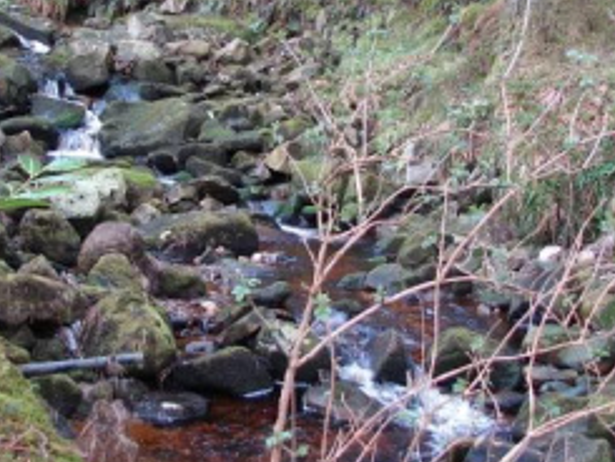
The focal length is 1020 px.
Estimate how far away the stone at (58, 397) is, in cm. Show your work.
Opposite edges: (42, 376), (76, 418)
Real span ≈ 27.8 cm
Span in pixels = √((76 - 42)² + (418 - 376)²) = 54 px
Distance from the camera = focal length × real span / span in pixels = 1020 × 27.8 / 54 = 525.1 cm
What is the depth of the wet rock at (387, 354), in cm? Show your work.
Opposite edges: (390, 330), (390, 384)
Real span ≈ 33.3 cm
Span in pixels = 384 - 330 = 54 px
Distance from the camera = focal length × real span / span in pixels = 1020 × 33.3 / 54 = 629.0 cm
